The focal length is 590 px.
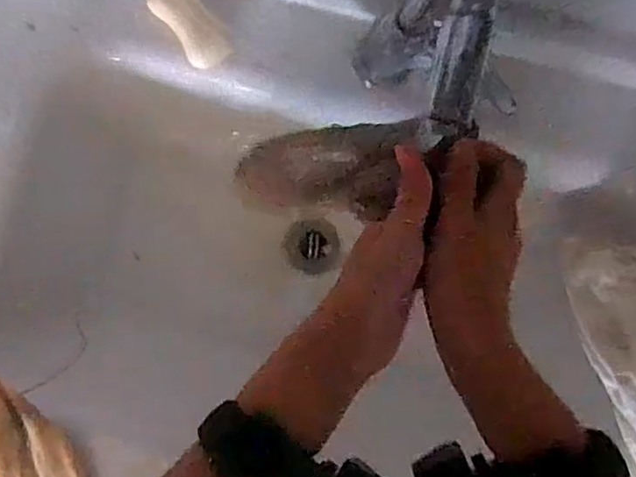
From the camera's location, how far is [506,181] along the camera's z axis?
35.0 centimetres

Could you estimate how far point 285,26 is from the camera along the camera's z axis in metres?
0.540

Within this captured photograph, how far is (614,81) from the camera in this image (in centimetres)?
57.9

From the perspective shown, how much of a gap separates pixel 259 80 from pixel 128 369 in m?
0.330

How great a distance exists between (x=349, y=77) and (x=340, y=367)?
323 millimetres

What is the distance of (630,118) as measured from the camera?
0.584m

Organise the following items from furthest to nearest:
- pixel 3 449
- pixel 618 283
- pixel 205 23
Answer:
pixel 618 283 > pixel 205 23 > pixel 3 449

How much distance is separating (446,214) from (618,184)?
1.141 ft

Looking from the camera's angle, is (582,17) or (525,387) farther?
(582,17)

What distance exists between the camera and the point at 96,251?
1.953ft

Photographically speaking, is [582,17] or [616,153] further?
[616,153]

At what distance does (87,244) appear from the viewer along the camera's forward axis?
1.937 ft

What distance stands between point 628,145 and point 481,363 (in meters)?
0.362

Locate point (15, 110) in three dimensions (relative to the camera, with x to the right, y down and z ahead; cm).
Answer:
(-29.1, -12.2, 52.9)

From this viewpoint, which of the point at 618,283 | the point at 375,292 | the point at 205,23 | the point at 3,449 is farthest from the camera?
the point at 618,283

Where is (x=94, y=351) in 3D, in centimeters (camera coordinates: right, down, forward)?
(-23.6, 11.9, 59.9)

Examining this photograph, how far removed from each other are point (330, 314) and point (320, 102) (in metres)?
0.298

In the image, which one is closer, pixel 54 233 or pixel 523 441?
pixel 523 441

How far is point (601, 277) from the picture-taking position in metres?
0.571

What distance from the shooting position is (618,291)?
1.850 ft

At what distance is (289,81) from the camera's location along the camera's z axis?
0.560 m

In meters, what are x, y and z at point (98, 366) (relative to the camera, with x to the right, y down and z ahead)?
(-0.232, 0.136, 0.600)

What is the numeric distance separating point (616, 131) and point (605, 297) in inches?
6.20
